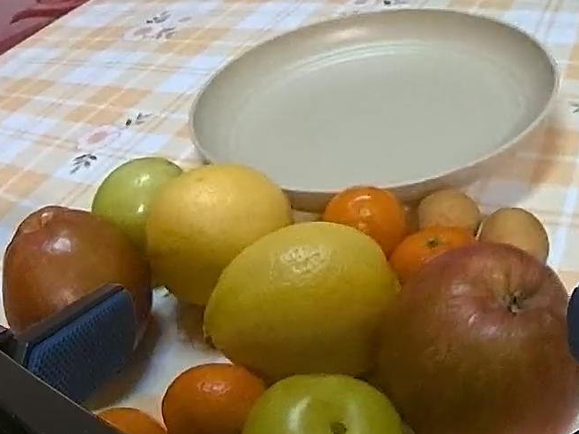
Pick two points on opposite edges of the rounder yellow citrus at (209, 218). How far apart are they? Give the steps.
Actual size ≈ 5.7 cm
Edge pixels: (152, 272), (259, 173)
Size in the image = √((259 − 152)² + (272 − 173)²) = 146 px
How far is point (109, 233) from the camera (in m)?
0.242
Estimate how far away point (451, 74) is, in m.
0.388
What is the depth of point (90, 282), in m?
0.222
